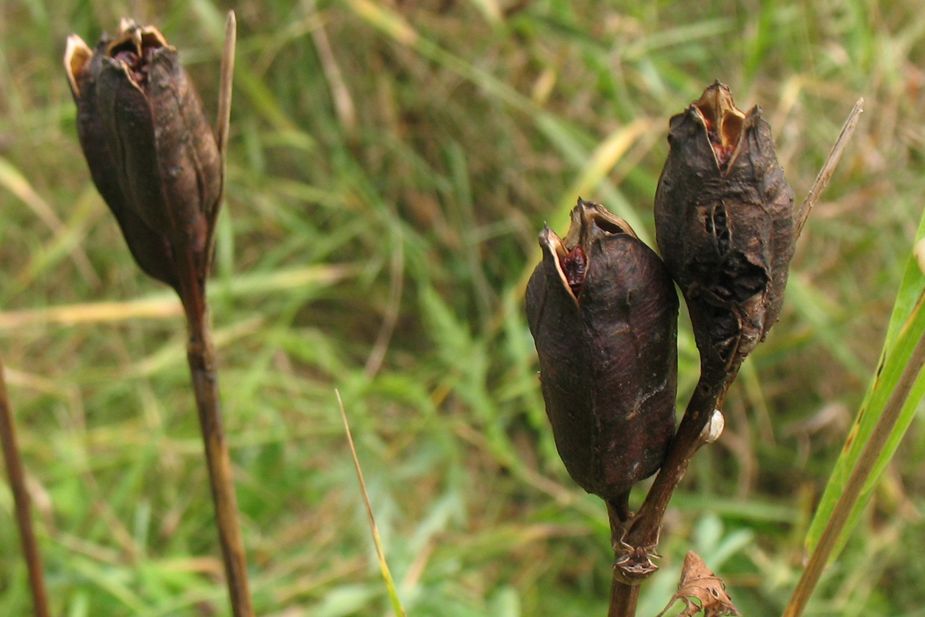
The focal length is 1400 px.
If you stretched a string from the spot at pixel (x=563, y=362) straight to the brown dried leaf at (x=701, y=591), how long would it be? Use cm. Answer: 4.0 centimeters
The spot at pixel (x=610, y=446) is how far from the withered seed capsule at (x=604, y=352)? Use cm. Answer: 1.4 centimeters
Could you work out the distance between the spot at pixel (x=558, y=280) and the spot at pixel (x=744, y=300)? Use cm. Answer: 2.5 centimeters
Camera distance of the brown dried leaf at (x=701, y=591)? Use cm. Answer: 19.4 centimeters
